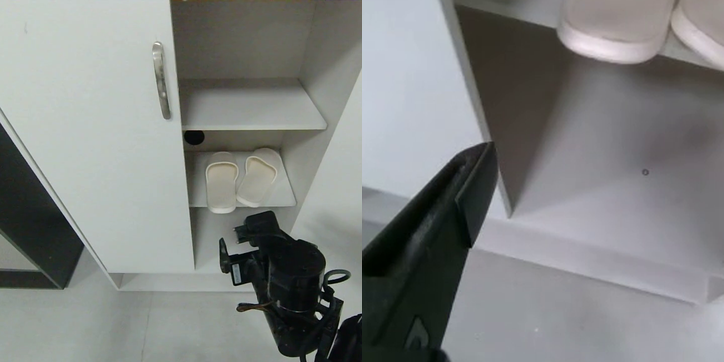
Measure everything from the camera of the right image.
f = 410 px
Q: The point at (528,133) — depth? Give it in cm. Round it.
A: Approx. 51cm
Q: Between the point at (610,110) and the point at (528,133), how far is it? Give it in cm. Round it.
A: Approx. 11cm
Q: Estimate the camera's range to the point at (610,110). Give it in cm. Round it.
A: Approx. 51cm
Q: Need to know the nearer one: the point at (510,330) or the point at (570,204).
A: The point at (570,204)
